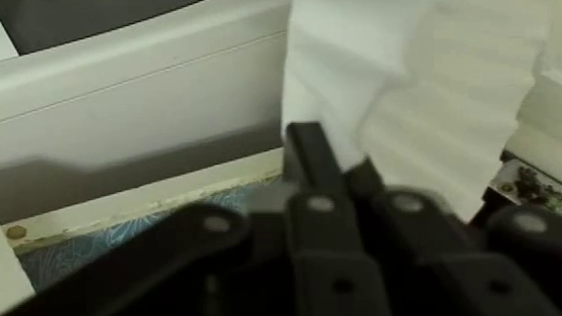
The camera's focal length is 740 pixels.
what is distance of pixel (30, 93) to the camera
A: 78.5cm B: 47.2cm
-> B
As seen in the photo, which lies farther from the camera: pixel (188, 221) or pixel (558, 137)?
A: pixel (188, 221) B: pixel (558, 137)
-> B
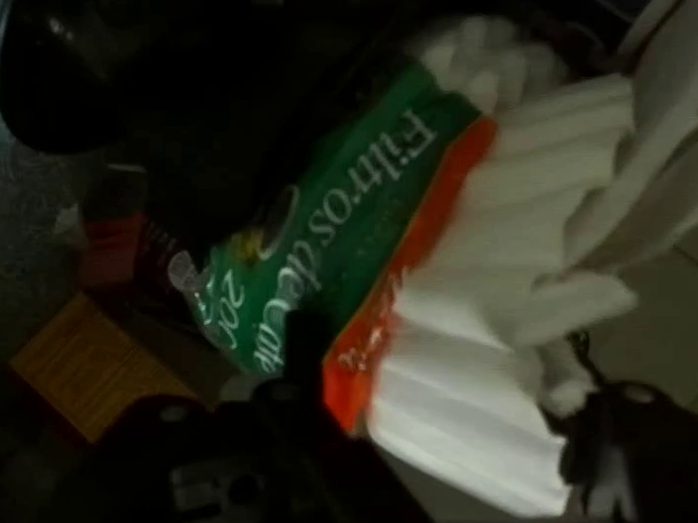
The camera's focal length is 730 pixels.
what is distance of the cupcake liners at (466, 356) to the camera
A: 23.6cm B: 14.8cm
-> B
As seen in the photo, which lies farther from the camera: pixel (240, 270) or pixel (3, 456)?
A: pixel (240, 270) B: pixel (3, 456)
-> B
